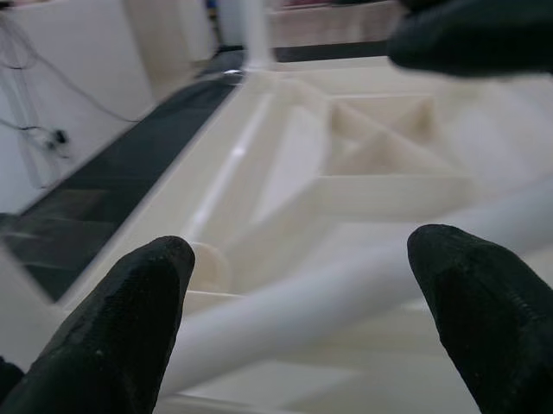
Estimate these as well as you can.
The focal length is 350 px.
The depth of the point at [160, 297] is 0.08 m.
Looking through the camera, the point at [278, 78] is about 0.55 m away.
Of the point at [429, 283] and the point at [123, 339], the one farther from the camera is the point at [429, 283].
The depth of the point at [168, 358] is 0.08 m.
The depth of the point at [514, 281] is 0.07 m.
